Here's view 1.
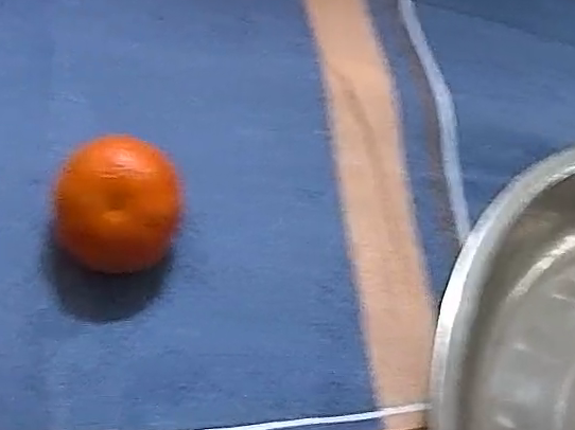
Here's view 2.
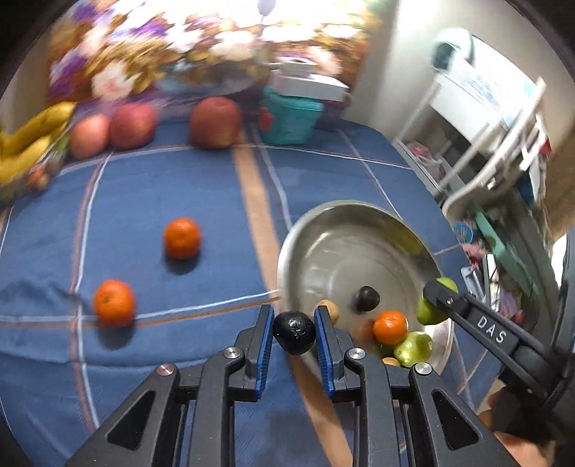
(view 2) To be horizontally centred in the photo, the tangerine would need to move left.
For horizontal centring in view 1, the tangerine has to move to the right.
